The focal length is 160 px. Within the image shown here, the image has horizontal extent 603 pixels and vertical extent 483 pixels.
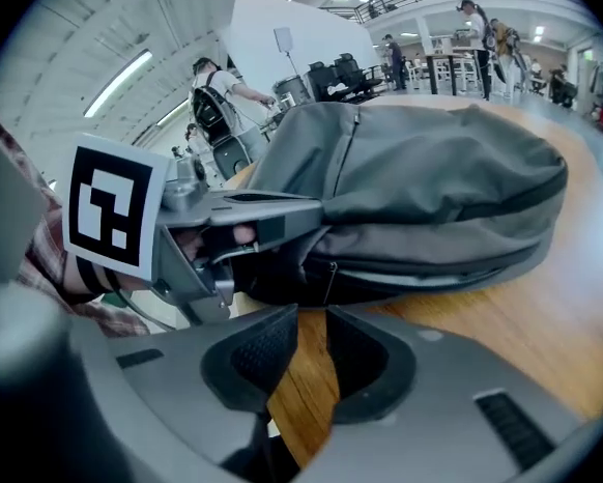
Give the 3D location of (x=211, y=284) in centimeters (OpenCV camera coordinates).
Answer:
(-7.2, 3.5, 11.5)

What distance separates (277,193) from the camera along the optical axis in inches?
6.38

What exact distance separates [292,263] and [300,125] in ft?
0.77

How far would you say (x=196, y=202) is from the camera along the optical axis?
93mm

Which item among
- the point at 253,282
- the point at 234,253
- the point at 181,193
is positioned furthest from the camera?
the point at 253,282

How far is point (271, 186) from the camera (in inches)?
8.13

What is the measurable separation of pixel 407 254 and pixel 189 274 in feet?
0.47

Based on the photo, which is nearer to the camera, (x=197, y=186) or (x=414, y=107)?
(x=197, y=186)

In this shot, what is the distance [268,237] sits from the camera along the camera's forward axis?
0.12 metres

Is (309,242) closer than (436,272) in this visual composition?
No

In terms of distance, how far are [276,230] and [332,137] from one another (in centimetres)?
20.7

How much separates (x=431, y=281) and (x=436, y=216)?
0.06m

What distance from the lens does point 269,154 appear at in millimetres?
221

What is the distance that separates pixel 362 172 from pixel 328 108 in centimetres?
18.0

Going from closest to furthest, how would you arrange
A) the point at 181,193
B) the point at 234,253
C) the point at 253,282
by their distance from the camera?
the point at 181,193, the point at 234,253, the point at 253,282

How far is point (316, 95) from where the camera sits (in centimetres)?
238.2

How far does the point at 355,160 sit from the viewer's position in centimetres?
18.6

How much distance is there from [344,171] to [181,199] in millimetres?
181

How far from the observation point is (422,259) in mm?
92

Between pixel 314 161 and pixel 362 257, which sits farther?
pixel 314 161

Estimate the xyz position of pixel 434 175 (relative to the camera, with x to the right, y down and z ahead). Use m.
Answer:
(0.123, -0.060, 0.109)

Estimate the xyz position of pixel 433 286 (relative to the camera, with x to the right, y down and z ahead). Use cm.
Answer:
(8.8, 3.2, 8.4)

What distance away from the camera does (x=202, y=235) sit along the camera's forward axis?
97mm
